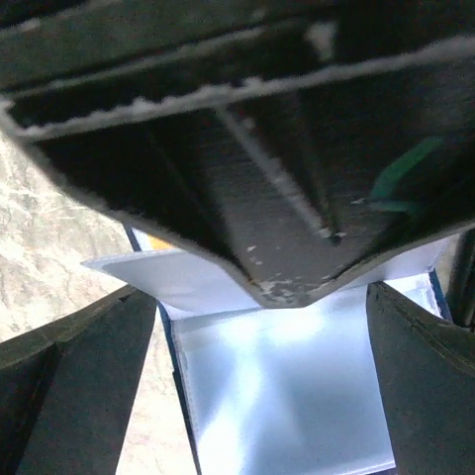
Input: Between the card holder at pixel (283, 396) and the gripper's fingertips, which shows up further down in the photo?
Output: the card holder at pixel (283, 396)
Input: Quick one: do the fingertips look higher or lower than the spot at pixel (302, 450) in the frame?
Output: higher
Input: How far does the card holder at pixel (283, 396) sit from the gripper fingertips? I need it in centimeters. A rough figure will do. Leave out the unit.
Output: 4
